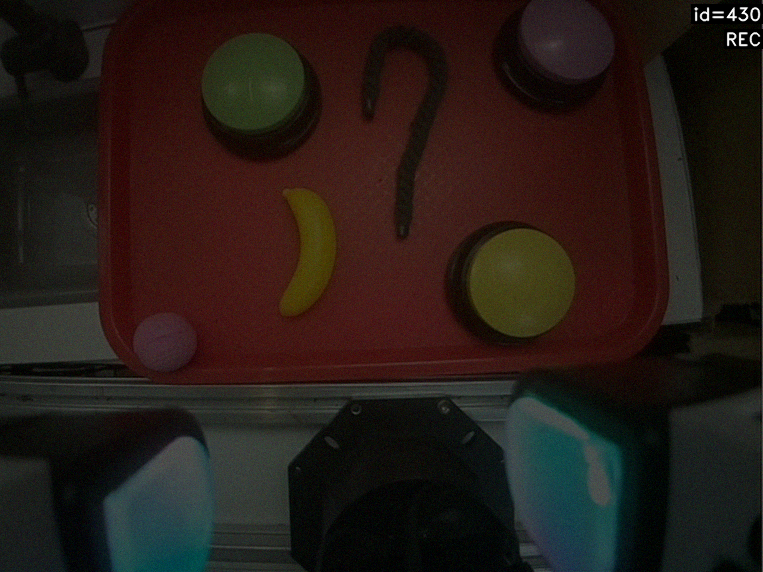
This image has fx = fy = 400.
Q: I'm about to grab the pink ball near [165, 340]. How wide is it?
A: I'd say 1.6 inches.
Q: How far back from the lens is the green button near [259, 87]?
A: 9.9 inches or so.
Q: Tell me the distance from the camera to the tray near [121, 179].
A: The depth is 10.8 inches.
